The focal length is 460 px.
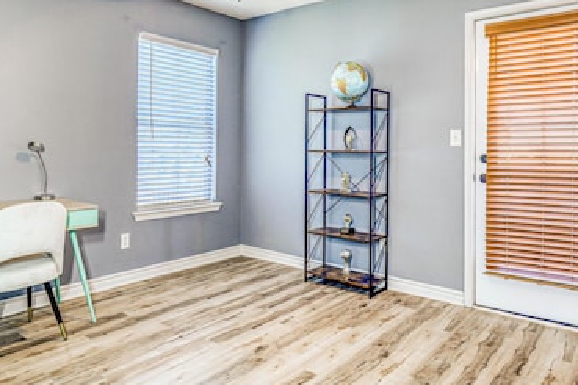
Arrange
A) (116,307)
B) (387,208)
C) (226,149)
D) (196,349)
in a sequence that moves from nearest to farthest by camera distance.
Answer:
(196,349) < (116,307) < (387,208) < (226,149)

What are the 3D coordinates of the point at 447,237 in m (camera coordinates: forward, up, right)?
(3.51, -0.33, 1.15)

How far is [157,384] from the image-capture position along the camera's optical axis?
2.19 m

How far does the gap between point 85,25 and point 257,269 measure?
2.52 m

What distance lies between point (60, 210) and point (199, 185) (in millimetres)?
1945

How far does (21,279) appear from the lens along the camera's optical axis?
7.73ft

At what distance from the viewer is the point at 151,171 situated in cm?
388

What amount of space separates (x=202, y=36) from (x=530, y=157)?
2909 millimetres

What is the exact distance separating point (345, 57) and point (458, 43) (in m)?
0.93

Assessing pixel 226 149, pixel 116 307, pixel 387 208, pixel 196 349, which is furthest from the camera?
pixel 226 149

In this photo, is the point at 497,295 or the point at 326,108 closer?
the point at 497,295

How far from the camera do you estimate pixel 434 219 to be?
356 cm

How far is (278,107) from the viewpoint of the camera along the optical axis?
14.5 ft

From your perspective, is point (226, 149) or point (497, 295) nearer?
point (497, 295)

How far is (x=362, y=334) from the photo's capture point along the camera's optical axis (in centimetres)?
288

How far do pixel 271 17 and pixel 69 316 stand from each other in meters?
3.21

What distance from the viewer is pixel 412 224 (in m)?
3.67

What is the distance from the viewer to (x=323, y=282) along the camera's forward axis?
3904 mm

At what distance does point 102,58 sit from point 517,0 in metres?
2.99

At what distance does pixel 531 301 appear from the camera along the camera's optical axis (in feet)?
10.5

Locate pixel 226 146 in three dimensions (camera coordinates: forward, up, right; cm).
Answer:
(456, 47, -65)

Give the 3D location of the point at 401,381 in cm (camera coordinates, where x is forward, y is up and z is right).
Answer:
(232, -92, 54)
